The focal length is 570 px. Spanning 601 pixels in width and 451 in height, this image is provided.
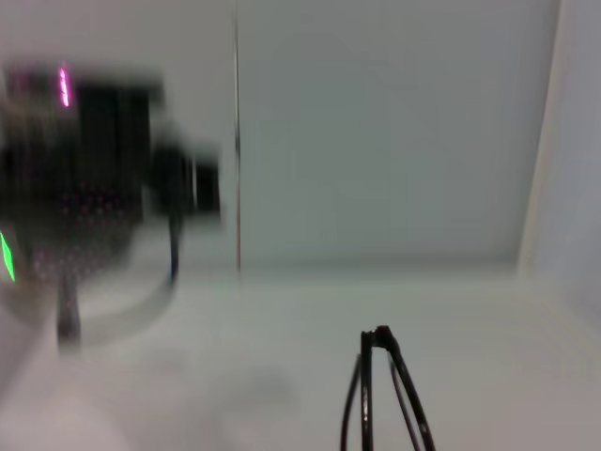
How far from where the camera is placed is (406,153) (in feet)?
2.701

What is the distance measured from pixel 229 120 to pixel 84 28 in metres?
0.205

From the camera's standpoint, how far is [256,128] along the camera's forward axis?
2.542ft

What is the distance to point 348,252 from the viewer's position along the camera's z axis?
850 millimetres

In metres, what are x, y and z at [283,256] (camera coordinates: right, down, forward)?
(-0.035, 0.044, 0.836)

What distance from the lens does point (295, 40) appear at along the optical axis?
0.754m

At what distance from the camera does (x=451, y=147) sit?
826 millimetres

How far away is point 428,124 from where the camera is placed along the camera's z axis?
817mm

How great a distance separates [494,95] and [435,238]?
0.724ft

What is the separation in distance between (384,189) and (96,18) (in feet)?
1.450

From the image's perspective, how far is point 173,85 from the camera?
29.07 inches

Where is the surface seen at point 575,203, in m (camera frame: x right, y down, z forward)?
(0.339, -0.030, 0.726)

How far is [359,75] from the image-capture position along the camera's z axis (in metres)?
0.782

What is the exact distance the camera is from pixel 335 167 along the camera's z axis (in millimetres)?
816

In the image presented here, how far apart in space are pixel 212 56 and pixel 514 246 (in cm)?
52.7

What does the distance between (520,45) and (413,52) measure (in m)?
0.150

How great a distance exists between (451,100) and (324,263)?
297 millimetres

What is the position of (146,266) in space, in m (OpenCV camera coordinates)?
(-0.222, 0.055, 0.790)
